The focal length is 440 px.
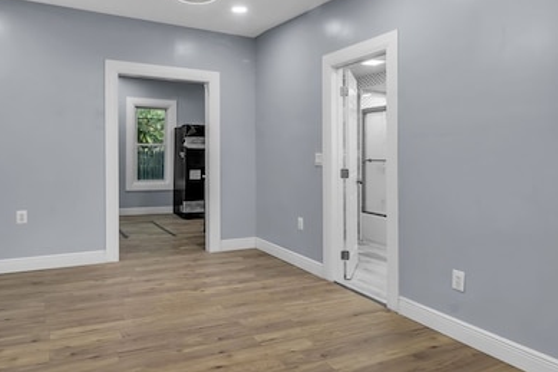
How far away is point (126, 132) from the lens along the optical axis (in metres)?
8.06

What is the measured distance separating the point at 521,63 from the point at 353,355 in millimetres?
1912

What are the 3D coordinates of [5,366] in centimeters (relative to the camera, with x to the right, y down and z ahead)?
(-151, 99, 238)

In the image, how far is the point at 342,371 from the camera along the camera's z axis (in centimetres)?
245

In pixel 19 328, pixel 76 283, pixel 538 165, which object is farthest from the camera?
pixel 76 283

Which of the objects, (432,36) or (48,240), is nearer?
(432,36)

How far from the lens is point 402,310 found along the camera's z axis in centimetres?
332

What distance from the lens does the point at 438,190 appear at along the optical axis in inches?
120

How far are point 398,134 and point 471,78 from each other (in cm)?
68

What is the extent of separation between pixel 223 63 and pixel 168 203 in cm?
416

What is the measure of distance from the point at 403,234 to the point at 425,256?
228mm

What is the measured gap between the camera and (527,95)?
249 cm

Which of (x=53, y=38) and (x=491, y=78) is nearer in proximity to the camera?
(x=491, y=78)

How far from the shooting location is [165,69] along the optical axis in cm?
478

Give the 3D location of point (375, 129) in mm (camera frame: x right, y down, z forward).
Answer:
(1257, -743, 5862)

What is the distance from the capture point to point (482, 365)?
8.43ft

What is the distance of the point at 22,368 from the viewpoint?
237 centimetres

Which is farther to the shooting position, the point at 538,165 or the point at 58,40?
the point at 58,40

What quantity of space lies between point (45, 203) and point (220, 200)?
1864mm

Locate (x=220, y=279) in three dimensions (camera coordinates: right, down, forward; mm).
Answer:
(-557, 868, 4119)

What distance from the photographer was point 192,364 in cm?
248

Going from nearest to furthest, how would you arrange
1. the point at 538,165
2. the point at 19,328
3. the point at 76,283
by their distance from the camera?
1. the point at 538,165
2. the point at 19,328
3. the point at 76,283

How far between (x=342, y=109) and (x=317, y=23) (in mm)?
893
